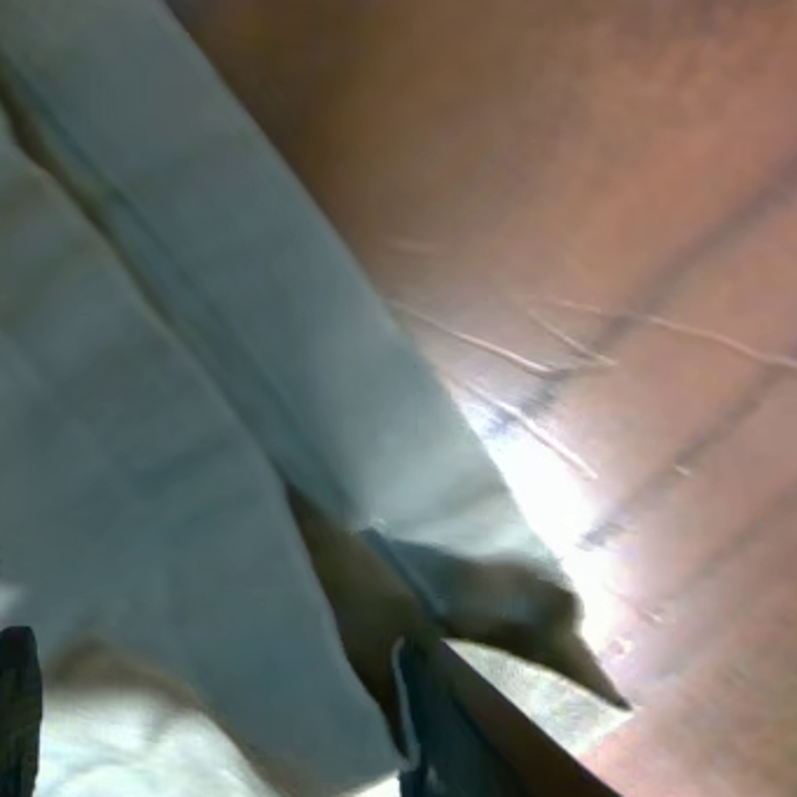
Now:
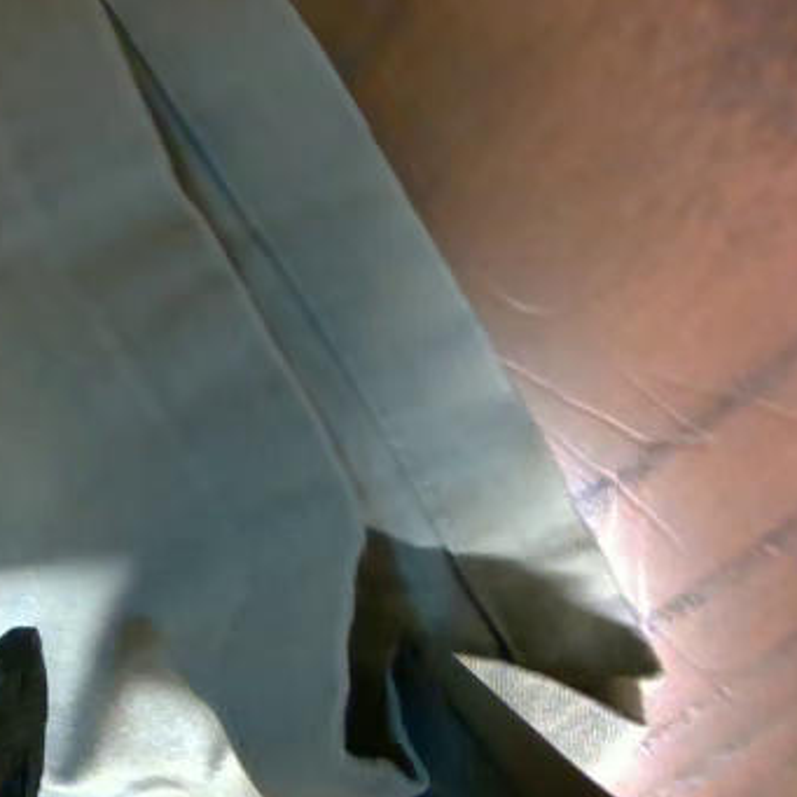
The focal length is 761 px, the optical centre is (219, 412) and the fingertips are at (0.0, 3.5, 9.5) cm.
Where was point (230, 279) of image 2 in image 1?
[92, 240]
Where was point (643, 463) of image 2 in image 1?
[545, 395]
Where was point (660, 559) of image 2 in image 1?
[572, 491]
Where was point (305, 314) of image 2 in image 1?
[178, 271]
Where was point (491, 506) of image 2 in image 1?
[396, 454]
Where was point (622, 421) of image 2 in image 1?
[517, 353]
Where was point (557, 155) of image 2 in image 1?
[418, 82]
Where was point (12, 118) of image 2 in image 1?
out of view
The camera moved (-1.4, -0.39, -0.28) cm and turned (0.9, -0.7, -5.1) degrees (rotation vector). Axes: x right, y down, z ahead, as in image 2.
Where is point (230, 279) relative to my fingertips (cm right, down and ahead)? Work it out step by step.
In image 1: (92, 240)
Lens distortion: small
Corrected for the turn = (92, 240) rotated by (-0.9, 0.7, 5.1) degrees = (117, 243)
Disparity in x = 117 - 230 = -113 px
Pixels from centre = 117 - 219 = -102 px
Depth = (focal length · move right - pixels from centre · move ahead) / disparity = (761 · (-1.4) - (-102) · (-0.28)) / (-113) = (-1065.4 - 28.56) / (-113) = -1093.96 / (-113) = 9.7 cm
Right of the camera = (x - centre x) · depth / focal length = (230 - 219) · 9.7 / 761 = 0.1 cm
Down from the camera = (y - centre y) · depth / focal length = (279 - 412) · 9.7 / 761 = -1.7 cm
Offset = (right, down, depth) - fingertips = (0.1, -1.7, 9.7) - (0.0, 3.5, 9.5) = (0.1, -5.2, 0.2) cm
If I closed now, would that point be between the fingertips? no
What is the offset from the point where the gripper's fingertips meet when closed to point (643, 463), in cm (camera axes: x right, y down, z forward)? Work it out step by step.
In image 1: (545, 395)
Lens distortion: small
Corrected for the turn = (545, 395) rotated by (-0.9, 0.7, 5.1) degrees = (556, 436)
Disparity in x = 556 - 643 = -87 px
Pixels from centre = 556 - 219 = 337 px
Depth = (focal length · move right - pixels from centre · move ahead) / disparity = (761 · (-1.4) - 337 · (-0.28)) / (-87) = (-1065.4 - (-94.36)) / (-87) = -971.04 / (-87) = 11.2 cm
Right of the camera = (x - centre x) · depth / focal length = (643 - 219) · 11.2 / 761 = 6.2 cm
Down from the camera = (y - centre y) · depth / focal length = (463 - 412) · 11.2 / 761 = 0.8 cm
Offset = (right, down, depth) - fingertips = (6.2, 0.8, 11.2) - (0.0, 3.5, 9.5) = (6.2, -2.7, 1.7) cm
If I closed now, would that point be between the fingertips? no
